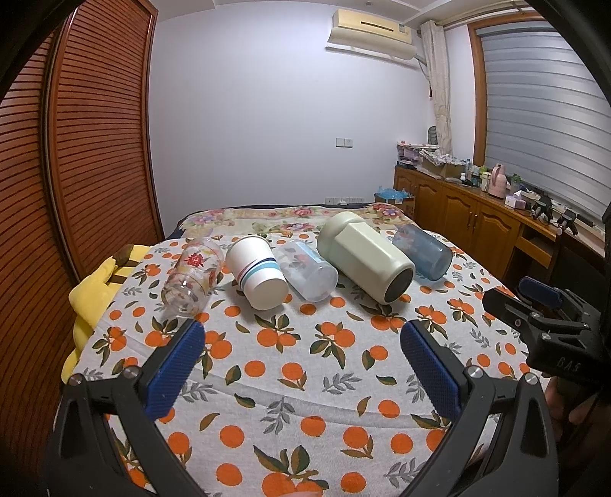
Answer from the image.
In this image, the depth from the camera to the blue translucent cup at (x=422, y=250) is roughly 0.35 m.
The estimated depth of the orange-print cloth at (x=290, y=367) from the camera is 0.22 m.
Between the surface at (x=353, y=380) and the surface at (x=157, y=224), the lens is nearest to the surface at (x=353, y=380).
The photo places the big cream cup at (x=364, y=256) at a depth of 0.30 m.
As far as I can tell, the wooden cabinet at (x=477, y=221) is 1.29 m from the camera.
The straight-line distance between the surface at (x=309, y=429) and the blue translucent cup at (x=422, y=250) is 0.31 m.
